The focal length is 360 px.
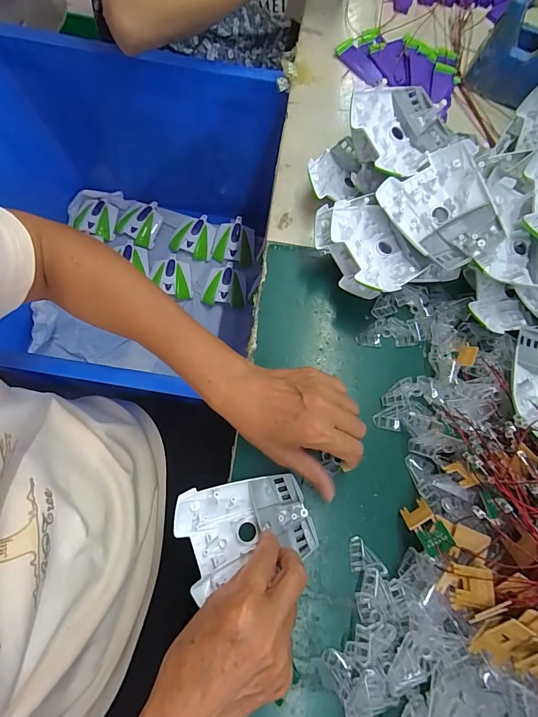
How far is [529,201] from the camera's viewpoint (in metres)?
0.344

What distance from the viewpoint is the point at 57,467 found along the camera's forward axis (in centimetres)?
35.6

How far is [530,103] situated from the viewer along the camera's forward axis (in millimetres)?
380

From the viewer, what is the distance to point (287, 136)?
45.0 centimetres

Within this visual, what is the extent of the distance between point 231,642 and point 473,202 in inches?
16.12

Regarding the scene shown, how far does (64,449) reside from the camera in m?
0.372

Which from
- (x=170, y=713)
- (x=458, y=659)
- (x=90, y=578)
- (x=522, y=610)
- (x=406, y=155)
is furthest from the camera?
(x=406, y=155)

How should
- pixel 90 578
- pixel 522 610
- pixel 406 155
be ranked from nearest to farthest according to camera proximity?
pixel 522 610 < pixel 90 578 < pixel 406 155

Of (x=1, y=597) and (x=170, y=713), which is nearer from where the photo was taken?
(x=170, y=713)

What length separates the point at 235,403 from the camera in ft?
0.992

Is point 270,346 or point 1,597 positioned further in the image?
point 270,346

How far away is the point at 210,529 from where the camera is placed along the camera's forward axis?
0.319 meters

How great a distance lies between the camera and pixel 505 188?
1.130ft

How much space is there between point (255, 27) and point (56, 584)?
814 mm

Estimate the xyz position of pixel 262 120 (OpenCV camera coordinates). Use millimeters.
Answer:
(-10, -393, 590)

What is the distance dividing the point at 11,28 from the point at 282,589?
794mm

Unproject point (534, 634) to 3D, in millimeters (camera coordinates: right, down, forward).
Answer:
(184, 192, 255)

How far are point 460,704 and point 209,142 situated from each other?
82.6cm

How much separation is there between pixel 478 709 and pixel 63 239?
496mm

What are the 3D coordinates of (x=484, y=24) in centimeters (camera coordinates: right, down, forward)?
(31.2, -48.3, 51.1)

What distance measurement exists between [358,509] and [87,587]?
0.256 m

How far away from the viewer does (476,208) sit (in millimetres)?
343

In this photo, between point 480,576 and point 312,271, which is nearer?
point 480,576
